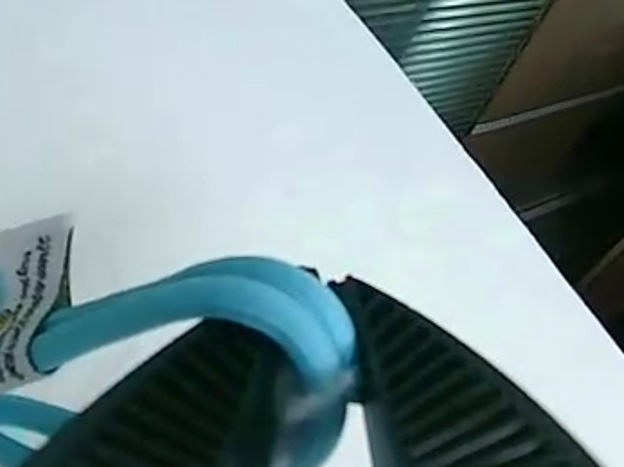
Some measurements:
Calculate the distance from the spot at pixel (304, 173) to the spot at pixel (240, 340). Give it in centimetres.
About 46.9 centimetres.

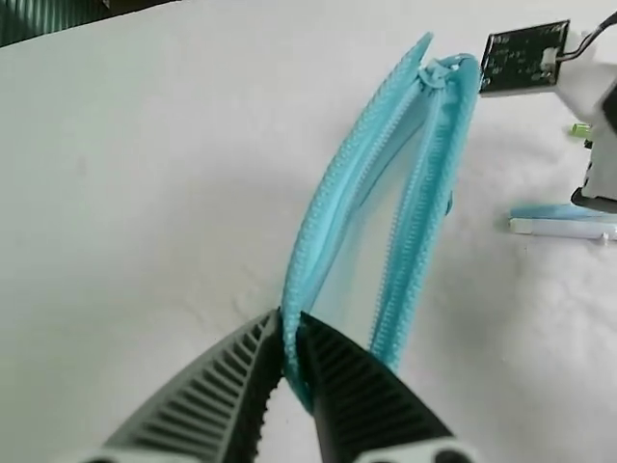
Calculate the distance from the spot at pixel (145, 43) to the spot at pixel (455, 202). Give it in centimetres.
About 34.2 centimetres.

